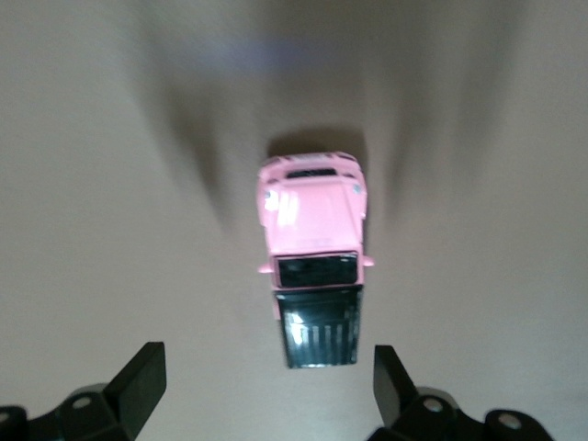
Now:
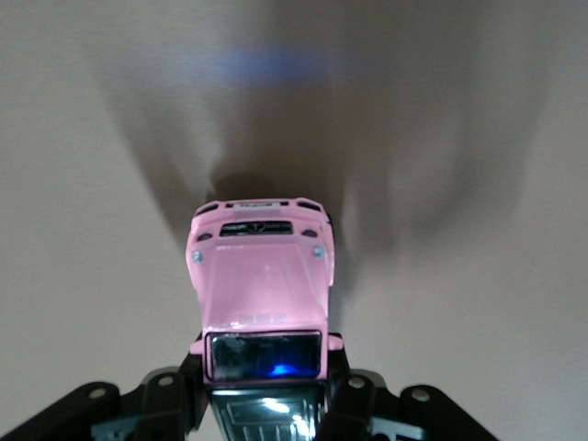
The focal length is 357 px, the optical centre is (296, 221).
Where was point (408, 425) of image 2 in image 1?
on the gripper
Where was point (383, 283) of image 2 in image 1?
[393, 224]
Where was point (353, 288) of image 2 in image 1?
[370, 230]
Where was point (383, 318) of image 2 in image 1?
[393, 254]
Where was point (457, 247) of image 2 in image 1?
[449, 192]
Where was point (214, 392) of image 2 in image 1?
moved
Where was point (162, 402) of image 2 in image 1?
on the gripper
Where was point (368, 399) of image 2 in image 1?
on the gripper
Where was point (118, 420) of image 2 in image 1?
on the gripper
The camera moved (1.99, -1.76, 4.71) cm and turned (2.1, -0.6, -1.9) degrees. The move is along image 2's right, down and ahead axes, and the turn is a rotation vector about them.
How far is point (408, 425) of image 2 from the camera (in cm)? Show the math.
In image 1: it moves with the camera, so can't triangulate
Estimated depth ≈ 10.1 cm
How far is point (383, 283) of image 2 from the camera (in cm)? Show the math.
In image 1: (393, 224)
Lens distortion: small
Without the rotation = (393, 224) rotated by (-2.1, 0.6, 1.9) degrees = (397, 240)
Disparity in y = 240 − 283 = -43 px
Pixels from centre = 240 − 221 = 19 px
Depth = (focal length × move down − pixels from centre × move ahead) ÷ disparity = (357 × (-1.76) − 19 × 4.71) ÷ (-43) = (-628.32 − 89.49) ÷ (-43) = -717.81 ÷ (-43) = 16.7 cm
